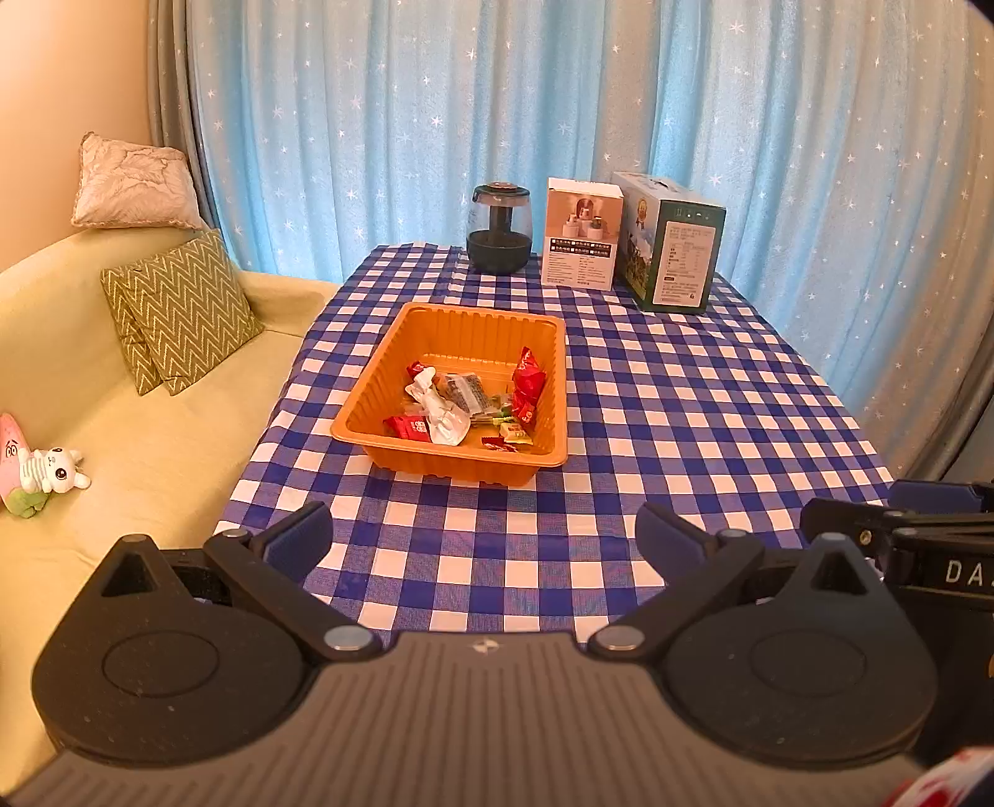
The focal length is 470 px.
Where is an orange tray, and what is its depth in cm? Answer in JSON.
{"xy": [450, 337], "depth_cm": 61.3}
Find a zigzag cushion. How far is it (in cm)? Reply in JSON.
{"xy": [187, 303], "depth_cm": 107.0}
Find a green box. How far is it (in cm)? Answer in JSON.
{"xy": [671, 225], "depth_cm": 66.8}
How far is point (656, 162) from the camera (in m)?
0.936
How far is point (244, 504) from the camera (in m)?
0.404
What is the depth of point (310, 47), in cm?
94.4
